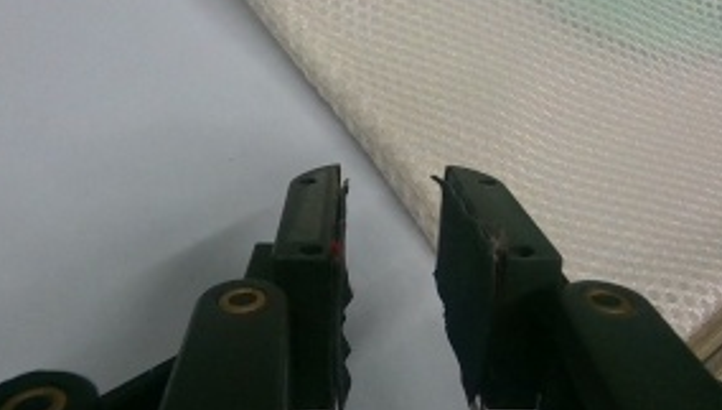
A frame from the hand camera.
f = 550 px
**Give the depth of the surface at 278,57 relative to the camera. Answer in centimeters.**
15.3 centimeters

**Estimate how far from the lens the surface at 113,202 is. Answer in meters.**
0.124 meters

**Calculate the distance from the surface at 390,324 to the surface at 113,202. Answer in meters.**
0.070 meters

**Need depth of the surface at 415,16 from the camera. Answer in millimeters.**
166 millimeters

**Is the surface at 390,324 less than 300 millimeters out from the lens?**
yes

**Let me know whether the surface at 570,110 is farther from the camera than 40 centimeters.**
no

